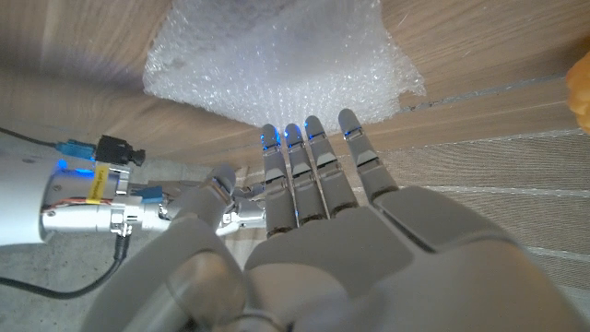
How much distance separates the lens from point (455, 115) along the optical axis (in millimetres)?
342

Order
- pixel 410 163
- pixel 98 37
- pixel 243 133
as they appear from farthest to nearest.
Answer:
pixel 410 163 → pixel 243 133 → pixel 98 37

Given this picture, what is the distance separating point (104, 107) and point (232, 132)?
216 mm

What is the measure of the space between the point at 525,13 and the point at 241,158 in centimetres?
68.9

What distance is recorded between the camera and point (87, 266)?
64.9 cm

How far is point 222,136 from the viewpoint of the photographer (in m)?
0.492

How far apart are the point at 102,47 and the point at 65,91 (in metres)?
0.169

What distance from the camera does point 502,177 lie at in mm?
448

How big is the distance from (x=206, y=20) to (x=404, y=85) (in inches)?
8.69

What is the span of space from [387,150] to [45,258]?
1.018 meters

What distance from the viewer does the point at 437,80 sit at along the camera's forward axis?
0.245 m

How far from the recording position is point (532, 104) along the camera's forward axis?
29.7 cm

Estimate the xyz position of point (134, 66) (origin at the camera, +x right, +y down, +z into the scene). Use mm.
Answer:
(-176, -108, 231)

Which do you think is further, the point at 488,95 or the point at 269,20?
the point at 488,95

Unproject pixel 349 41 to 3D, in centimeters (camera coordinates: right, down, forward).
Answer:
(5.2, -10.4, 17.9)

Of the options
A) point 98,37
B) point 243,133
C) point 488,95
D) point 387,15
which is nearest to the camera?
point 387,15

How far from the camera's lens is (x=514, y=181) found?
43.6cm

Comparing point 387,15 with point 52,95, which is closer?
point 387,15

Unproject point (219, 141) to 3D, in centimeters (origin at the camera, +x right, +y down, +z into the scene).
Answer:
(-18.4, -7.2, 53.6)

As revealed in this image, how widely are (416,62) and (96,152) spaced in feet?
1.112

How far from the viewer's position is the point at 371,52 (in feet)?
0.631

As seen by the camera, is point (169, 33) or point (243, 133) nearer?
point (169, 33)

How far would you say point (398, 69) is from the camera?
219mm
